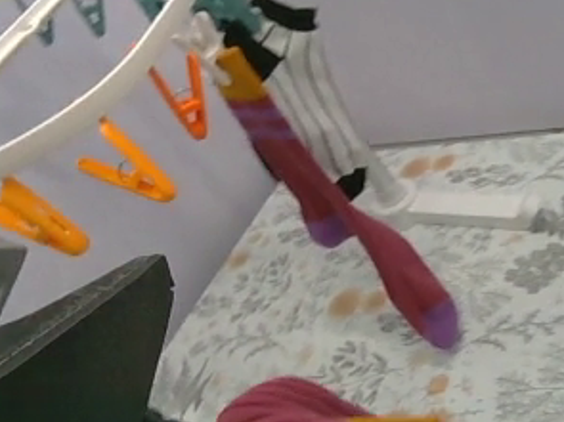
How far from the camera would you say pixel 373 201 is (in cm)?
85.0

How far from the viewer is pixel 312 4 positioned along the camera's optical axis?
0.885 metres

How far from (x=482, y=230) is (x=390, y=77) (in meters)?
0.254

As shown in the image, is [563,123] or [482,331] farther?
[563,123]

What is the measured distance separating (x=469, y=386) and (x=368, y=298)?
0.180 meters

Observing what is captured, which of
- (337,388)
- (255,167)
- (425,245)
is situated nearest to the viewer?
(337,388)

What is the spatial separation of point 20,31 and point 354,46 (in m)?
0.454

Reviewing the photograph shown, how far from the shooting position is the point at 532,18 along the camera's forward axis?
2.376 feet

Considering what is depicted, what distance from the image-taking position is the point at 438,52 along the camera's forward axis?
83.2 cm

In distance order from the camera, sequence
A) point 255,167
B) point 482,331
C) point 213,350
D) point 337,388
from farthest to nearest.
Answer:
point 255,167
point 213,350
point 337,388
point 482,331

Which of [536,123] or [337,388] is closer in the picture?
[337,388]

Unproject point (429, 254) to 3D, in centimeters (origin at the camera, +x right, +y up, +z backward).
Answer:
(15.4, -4.5, -77.1)

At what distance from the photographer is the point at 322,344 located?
772mm

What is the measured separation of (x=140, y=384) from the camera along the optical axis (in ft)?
0.453

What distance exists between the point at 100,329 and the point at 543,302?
0.579m

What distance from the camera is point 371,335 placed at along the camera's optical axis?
738 mm

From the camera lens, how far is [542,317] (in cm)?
62.4

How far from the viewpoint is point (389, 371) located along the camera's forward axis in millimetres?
691

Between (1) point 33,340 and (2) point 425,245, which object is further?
(2) point 425,245

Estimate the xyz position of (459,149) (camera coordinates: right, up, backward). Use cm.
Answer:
(21.0, 7.2, -86.8)

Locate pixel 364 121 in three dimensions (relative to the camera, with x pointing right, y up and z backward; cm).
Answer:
(11.2, 12.1, -100.2)

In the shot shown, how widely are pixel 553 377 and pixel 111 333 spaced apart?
52.6cm

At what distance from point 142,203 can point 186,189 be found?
6.7 cm
